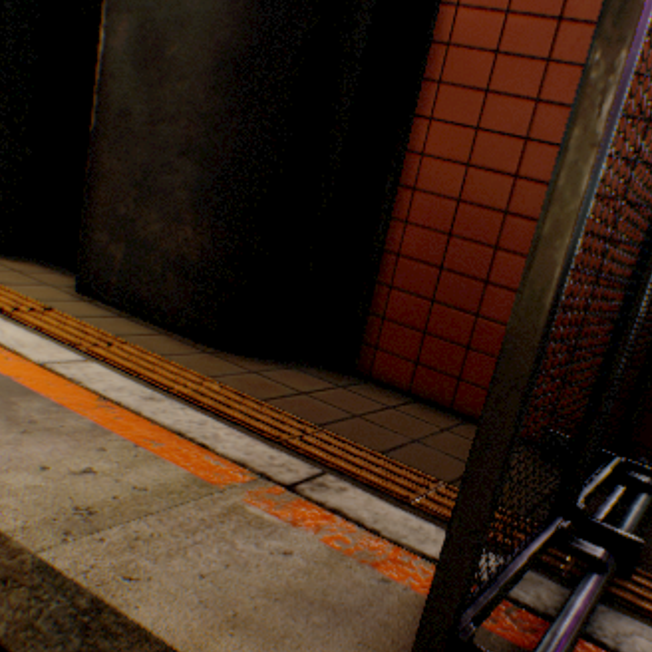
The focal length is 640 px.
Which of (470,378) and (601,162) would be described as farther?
(470,378)

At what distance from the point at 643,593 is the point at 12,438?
85.2 inches

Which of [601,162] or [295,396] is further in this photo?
[295,396]

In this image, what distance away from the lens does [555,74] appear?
3.26 metres

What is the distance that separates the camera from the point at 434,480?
252 cm

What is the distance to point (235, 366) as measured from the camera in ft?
11.9

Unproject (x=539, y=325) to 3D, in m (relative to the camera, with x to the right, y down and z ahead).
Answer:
(0.39, 0.00, 1.11)

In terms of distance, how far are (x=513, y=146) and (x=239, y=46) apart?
1.51 m

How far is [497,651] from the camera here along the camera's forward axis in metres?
1.53

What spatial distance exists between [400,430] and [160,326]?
1.75 metres

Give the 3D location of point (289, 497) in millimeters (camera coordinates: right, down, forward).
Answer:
(-117, 608, 2207)

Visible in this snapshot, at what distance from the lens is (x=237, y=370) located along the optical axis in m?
3.57

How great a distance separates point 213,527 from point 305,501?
1.23 feet

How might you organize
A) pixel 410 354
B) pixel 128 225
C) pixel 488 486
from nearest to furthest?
pixel 488 486
pixel 410 354
pixel 128 225

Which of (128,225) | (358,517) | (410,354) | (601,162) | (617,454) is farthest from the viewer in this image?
(128,225)

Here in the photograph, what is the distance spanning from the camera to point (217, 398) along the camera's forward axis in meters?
2.99

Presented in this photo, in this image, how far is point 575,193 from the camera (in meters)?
1.07

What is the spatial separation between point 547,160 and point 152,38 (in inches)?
91.0

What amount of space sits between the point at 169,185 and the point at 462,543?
10.7ft

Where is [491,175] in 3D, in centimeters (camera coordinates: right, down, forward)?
(91, -78, 346)

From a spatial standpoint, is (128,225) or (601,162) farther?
(128,225)

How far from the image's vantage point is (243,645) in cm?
143

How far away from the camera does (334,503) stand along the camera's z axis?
7.20ft
